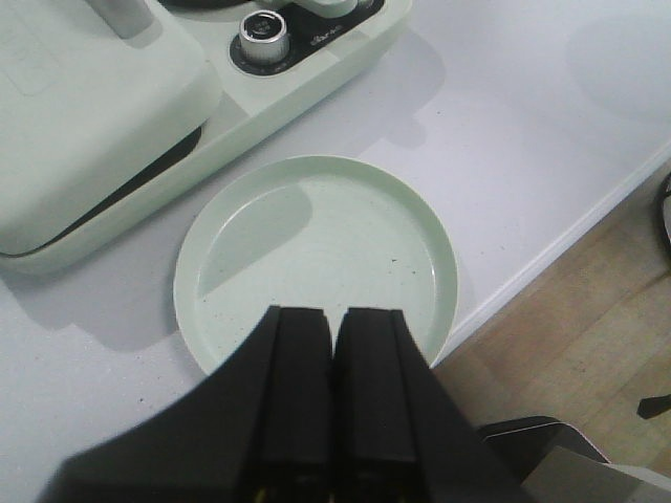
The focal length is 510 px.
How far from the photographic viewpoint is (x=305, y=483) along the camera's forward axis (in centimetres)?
7.1

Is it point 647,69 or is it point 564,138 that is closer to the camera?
point 564,138

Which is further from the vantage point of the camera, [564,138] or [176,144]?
[564,138]

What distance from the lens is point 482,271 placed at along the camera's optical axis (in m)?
0.36

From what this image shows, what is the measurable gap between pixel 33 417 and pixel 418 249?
0.862 feet

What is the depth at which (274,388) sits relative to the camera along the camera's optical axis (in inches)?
3.36

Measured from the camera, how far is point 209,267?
34.9 centimetres

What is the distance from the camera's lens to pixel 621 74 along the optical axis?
17.58 inches

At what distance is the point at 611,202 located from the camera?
1.280 ft

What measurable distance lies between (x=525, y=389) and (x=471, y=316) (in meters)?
0.86

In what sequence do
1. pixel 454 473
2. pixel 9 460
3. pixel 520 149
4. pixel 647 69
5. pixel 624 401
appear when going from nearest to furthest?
1. pixel 454 473
2. pixel 9 460
3. pixel 520 149
4. pixel 647 69
5. pixel 624 401

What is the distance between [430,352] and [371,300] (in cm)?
5.1

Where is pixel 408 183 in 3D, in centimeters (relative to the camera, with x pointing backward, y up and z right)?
(-39.1, 3.4, 5.5)

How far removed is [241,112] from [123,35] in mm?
83

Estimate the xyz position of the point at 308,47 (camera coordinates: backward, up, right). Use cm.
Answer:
(-36.9, 12.9, -2.0)

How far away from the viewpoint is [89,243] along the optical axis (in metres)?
0.32

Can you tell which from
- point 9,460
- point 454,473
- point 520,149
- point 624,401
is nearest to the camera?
point 454,473

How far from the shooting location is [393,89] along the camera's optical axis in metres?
0.43

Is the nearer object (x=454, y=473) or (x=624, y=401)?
(x=454, y=473)

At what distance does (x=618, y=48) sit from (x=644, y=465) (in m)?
0.93

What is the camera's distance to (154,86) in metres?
0.28

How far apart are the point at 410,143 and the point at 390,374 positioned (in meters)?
0.34

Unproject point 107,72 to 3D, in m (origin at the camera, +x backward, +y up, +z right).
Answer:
(-0.286, 0.086, -0.126)
